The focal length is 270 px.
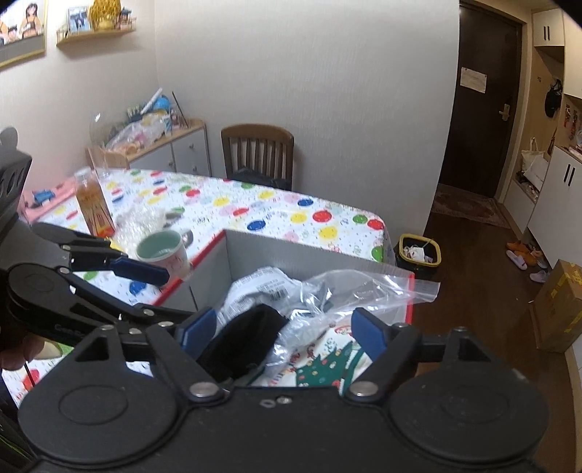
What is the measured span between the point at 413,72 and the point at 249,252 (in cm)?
110.9

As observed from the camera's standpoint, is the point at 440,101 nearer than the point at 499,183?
Yes

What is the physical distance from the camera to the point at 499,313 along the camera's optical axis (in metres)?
1.22

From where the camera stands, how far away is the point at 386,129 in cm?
111.3

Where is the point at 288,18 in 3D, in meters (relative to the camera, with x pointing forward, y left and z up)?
(0.923, -0.013, 1.070)

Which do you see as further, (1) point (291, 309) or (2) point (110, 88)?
(2) point (110, 88)

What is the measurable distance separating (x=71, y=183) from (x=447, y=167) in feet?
10.04

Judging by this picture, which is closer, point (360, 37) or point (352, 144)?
point (360, 37)

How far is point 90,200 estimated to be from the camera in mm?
474

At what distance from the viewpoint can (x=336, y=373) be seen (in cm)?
21.2

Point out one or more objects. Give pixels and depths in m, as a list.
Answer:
- brown wooden slat-backed chair (258, 154): 1.400 m
- yellow-rimmed waste bin (418, 250): 1.288 m
- amber drink bottle (94, 205): 0.484 m

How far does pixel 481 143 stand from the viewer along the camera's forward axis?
2092 mm

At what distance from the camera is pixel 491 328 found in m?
1.15

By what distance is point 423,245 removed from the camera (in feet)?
4.33

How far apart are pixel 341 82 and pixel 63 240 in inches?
48.97

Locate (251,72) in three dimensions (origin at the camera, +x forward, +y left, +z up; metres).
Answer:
(1.145, 0.172, 0.882)

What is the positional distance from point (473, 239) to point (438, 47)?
5.085 ft

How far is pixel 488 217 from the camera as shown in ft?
6.77
